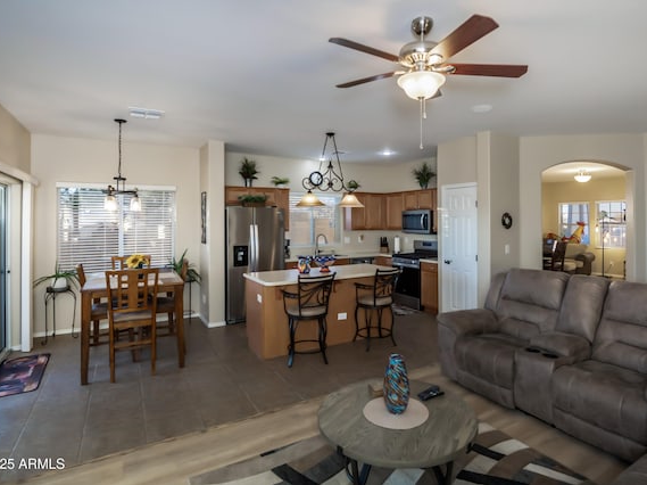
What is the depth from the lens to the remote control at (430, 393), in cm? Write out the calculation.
Edges: (418, 398), (442, 389)
Actual span parallel to the image plane ≈ 16.2 cm
Span in the image = √((442 - 418)² + (398 - 389)²) = 26 px
Focal length ≈ 380 px
Distance = focal length · actual span / span in the image = 380 · 16.2 / 26 = 236.8 cm
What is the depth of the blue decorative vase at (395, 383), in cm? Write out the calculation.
Edges: (396, 353), (396, 414)
Actual span parallel to the image plane ≈ 34.3 cm
Span in the image = 414 - 353 = 61 px
Distance = focal length · actual span / span in the image = 380 · 34.3 / 61 = 213.7 cm
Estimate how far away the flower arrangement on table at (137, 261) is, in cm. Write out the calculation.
Edges: (125, 261), (150, 260)
Actual span parallel to the image plane ≈ 29.7 cm
Span in the image = √((150 - 125)² + (261 - 260)²) = 25 px
Distance = focal length · actual span / span in the image = 380 · 29.7 / 25 = 451.4 cm
